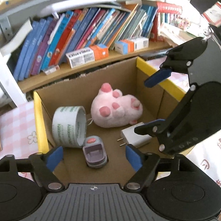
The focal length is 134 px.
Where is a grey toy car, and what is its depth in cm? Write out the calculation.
Position in the image: (95, 152)
Edges: (89, 136), (99, 168)
Span in pixels = sqrt((99 - 89)**2 + (168 - 136)**2) = 34 px
True span ~ 6.2 cm
Distance from the camera = focal length * true span / span in pixels = 134 * 6.2 / 34 = 24.4 cm
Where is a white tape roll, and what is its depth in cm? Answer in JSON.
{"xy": [69, 127], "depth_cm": 22.4}
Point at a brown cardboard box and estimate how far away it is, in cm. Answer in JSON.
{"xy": [85, 87], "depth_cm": 27.6}
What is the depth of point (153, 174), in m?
0.07
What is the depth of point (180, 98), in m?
0.19
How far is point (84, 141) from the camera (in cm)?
24.4
